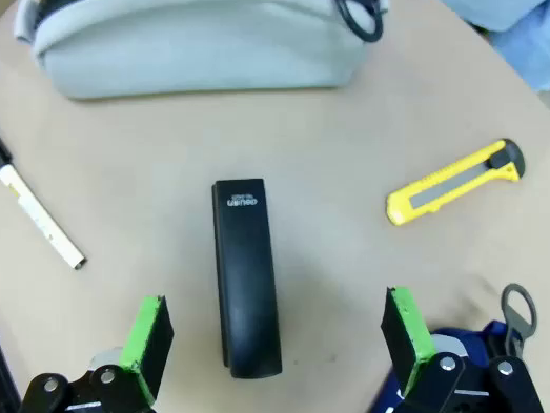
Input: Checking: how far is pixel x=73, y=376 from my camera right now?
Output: 8.6 inches
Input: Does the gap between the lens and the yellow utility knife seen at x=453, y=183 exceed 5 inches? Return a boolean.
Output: True
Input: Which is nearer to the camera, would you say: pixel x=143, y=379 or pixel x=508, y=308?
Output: Pixel x=143, y=379
